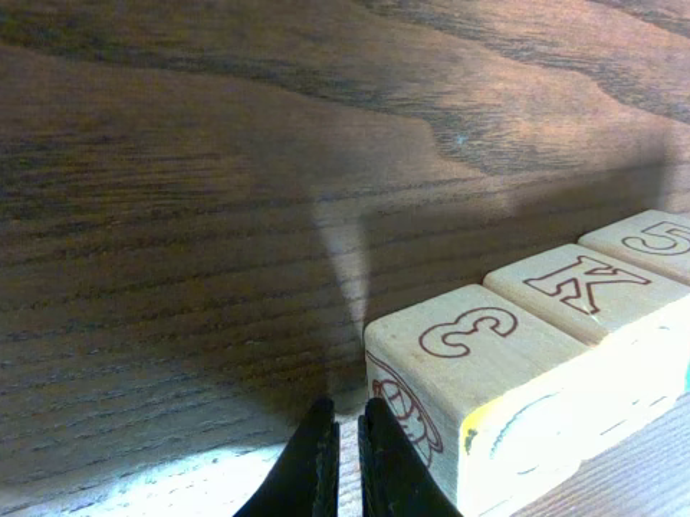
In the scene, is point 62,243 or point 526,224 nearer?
point 62,243

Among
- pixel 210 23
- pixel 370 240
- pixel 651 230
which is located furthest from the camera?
pixel 651 230

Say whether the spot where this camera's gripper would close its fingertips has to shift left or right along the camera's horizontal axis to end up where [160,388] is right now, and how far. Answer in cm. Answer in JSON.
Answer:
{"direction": "left", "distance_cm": 3.0}

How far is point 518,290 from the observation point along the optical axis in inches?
3.82

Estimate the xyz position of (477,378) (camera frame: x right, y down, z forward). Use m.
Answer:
(0.022, 0.020, 0.076)

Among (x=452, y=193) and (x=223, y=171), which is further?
(x=452, y=193)

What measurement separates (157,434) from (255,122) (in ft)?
0.18

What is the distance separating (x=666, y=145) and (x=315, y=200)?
3.91 inches

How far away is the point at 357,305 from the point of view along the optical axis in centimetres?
9.1

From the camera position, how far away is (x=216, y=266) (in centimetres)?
7.6

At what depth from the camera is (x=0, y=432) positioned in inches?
2.72

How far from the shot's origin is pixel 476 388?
7.4 centimetres

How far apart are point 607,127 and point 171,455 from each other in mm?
116

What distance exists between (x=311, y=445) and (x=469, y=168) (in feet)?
0.20

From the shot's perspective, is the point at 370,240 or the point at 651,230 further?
the point at 651,230

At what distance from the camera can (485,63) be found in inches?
3.40

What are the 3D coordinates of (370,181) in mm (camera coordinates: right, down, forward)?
(5, -14, 84)

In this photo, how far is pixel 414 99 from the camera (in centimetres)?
8.2

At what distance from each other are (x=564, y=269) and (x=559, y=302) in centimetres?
1.4

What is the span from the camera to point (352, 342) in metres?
0.09

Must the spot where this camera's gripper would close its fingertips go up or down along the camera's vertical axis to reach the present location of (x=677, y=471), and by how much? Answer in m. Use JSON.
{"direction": "down", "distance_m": 0.061}

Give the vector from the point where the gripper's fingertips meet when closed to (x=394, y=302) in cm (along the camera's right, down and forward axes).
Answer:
(1.1, -2.5, 0.0)

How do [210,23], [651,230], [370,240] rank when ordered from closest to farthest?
1. [210,23]
2. [370,240]
3. [651,230]

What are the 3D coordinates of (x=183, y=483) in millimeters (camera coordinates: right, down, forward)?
(-30, 42, 87)

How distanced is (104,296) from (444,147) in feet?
0.21

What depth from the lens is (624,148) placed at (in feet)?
0.37

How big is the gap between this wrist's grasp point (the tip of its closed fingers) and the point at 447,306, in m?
0.03
